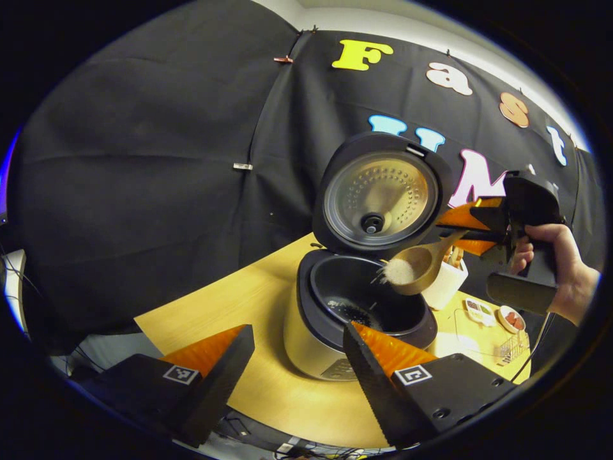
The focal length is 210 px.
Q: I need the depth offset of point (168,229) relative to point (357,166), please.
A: About 34.4 centimeters.
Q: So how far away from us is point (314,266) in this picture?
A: About 30.1 centimeters.
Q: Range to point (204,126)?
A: About 59.2 centimeters.
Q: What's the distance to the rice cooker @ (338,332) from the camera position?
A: About 20.4 centimeters.
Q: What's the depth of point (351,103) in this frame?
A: About 71.7 centimeters.
